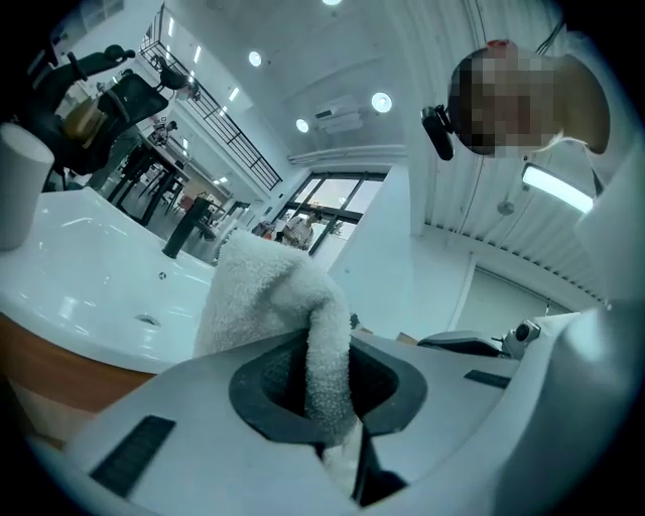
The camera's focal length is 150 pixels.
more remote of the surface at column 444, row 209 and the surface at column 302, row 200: the surface at column 302, row 200
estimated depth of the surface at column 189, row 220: 1.1 ft
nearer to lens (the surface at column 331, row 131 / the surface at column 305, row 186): the surface at column 331, row 131
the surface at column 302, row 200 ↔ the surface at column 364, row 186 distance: 7.4 ft
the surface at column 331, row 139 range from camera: 16.2 ft
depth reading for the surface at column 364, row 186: 14.5 ft
